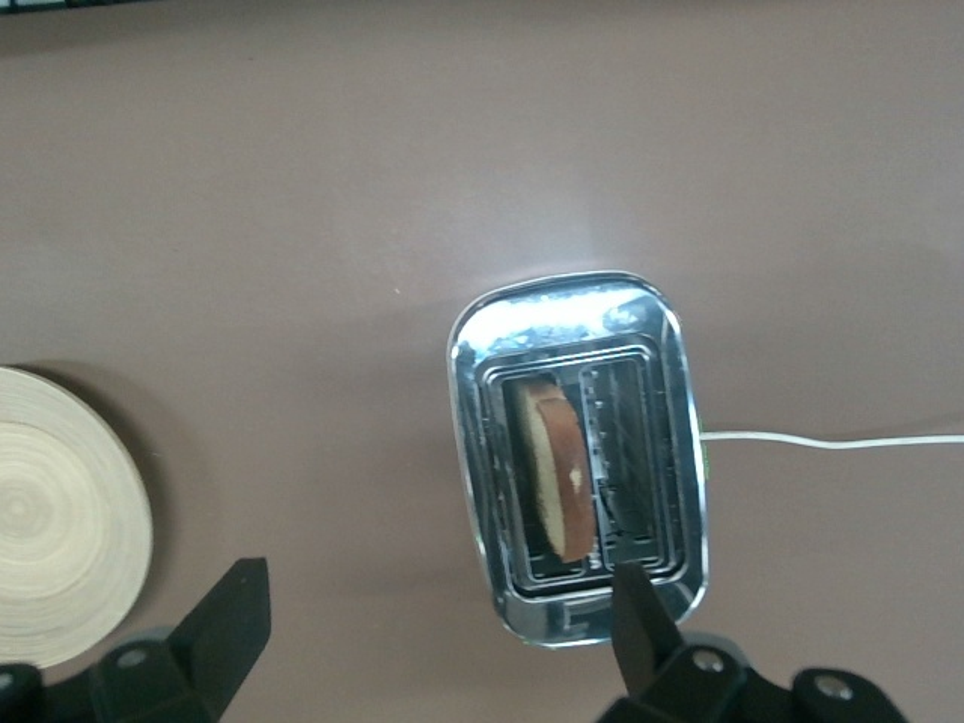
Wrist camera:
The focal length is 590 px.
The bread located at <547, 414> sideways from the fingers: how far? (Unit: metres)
0.048 right

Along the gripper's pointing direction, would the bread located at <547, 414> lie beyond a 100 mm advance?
Yes

